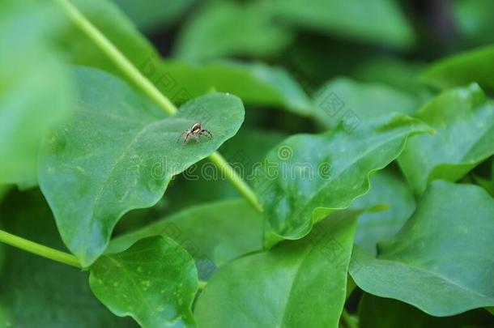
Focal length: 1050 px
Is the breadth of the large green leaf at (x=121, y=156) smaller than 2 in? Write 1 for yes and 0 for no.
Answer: 1
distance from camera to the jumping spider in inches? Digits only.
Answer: 11
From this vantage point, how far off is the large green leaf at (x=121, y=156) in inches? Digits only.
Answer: 11
